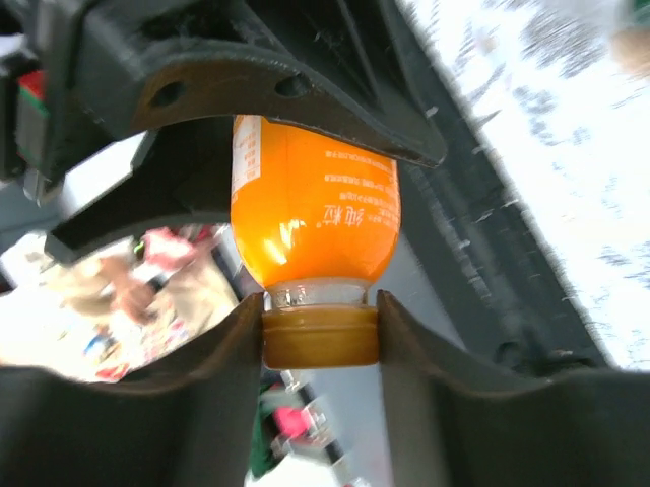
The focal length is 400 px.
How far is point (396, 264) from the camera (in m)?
0.412
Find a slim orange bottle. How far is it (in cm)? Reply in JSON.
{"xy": [315, 205], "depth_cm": 12.5}
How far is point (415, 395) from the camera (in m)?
0.084
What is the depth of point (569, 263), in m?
0.273
